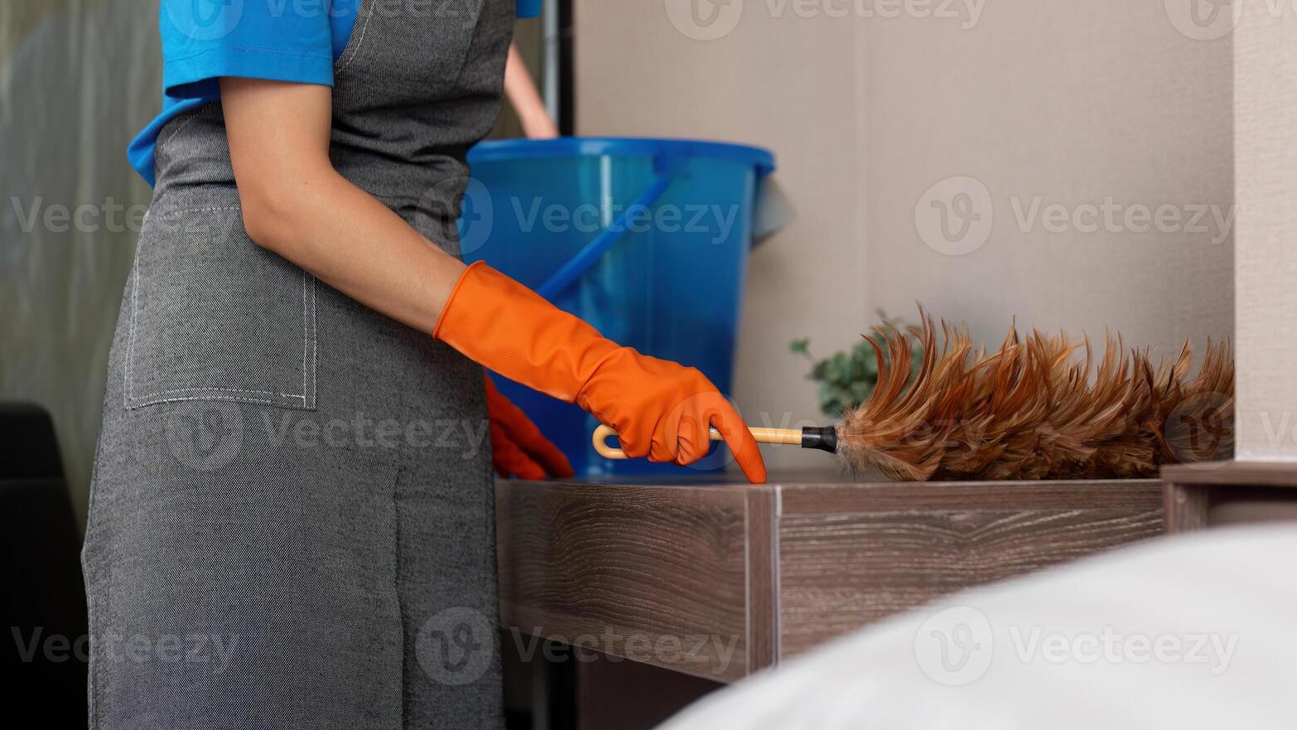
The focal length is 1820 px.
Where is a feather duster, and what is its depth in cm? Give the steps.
Position in the image: (1035, 409)
Opposite edges: (842, 421), (1232, 406)
Size in the image = √((1232 - 842)² + (421 - 406)²) = 390 px
Real size ≈ 28.8 cm
Distance from the camera = focal length · real size / size in the image = 1820 · 28.8 / 390 = 134.4 cm
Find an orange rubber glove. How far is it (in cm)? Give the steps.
Position in the image: (592, 374)
Opposite edges: (448, 297), (767, 476)
Size in the image = √((767 - 448)² + (476 - 297)²) = 366 px
Real size ≈ 26.9 cm
Distance from the camera = focal length · real size / size in the image = 1820 · 26.9 / 366 = 133.8 cm
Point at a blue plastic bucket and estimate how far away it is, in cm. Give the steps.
Position in the image: (619, 252)
Opposite edges: (555, 138), (725, 456)
Size in the image = √((725 - 555)² + (456 - 138)²) = 361 px
Real size ≈ 34.1 cm
Distance from the camera = focal length · real size / size in the image = 1820 · 34.1 / 361 = 171.9 cm
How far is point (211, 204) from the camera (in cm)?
134.1
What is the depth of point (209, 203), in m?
1.342
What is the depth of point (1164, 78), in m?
1.520
